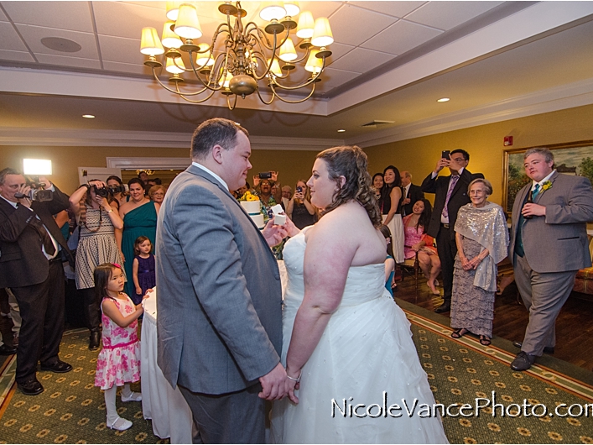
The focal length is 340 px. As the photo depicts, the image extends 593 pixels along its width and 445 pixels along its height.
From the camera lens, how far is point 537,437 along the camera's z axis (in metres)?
1.93

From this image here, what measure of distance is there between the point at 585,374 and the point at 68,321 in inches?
185

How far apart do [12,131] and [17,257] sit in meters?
4.41

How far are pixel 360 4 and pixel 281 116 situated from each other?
3.00 meters

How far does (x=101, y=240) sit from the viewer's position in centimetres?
330

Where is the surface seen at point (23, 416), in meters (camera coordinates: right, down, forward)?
(-1.72, 1.23, 2.14)

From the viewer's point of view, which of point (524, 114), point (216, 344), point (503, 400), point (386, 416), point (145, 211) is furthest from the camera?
point (524, 114)

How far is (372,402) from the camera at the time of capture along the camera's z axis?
139 centimetres

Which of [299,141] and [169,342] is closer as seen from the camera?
[169,342]

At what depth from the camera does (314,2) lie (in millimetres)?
2404

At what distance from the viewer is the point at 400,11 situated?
99.2 inches

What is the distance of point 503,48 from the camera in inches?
111

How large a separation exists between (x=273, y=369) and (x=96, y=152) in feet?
20.6

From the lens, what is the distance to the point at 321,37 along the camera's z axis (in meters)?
2.19

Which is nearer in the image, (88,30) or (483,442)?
(483,442)

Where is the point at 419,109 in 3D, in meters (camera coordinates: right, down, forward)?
(1.83, -1.68, 5.17)

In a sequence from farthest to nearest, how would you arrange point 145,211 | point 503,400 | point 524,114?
1. point 524,114
2. point 145,211
3. point 503,400

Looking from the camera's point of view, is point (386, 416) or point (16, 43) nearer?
point (386, 416)

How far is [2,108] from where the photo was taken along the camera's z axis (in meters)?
4.20

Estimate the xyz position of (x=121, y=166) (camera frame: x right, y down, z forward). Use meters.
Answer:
(-3.23, -1.03, 6.27)

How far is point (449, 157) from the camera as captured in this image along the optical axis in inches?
148

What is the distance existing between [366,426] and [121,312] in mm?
1509

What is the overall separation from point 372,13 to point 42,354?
3.66m
